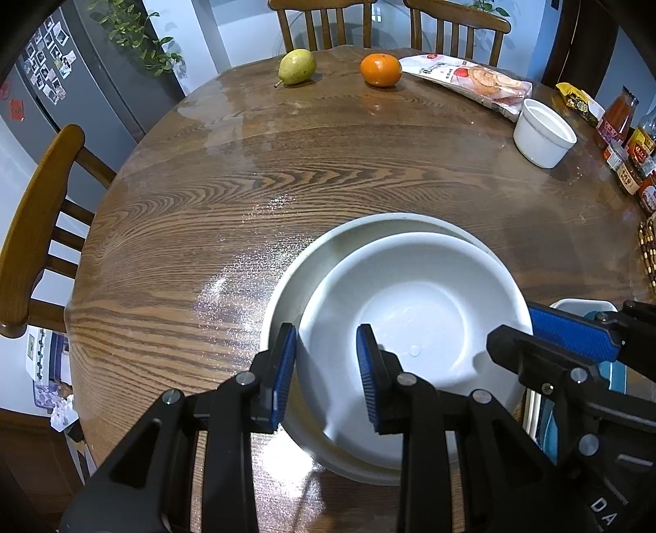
> how far is it the spot at column 329, row 252 to the spot at column 133, row 177
I need it in cm. A rough figure will do.
Approx. 36 centimetres.
> how far is it the spot at column 401, row 173 to the spot at column 396, row 412
I need it in cm. A rough figure will do.
Approx. 21 centimetres.
> how far is it the spot at column 351, row 199 to the spot at column 402, row 117
I need it in cm. A rough figure will do.
Approx. 15 centimetres.
> How far is the spot at column 401, row 173 from where the picture was taken, in cm? A rough figure will do.
Approx. 22 centimetres.
> Quick one: depth of the spot at column 329, row 252, in cm? A rough figure will do.
Approx. 13 centimetres.
> So is the spot at column 351, row 199 further from the camera than 40 centimetres, would you say? Return a boolean.
False
> How far off is the spot at column 486, row 215 from whoever took this picture, in cm? A rough figure will do.
Approx. 20 centimetres.
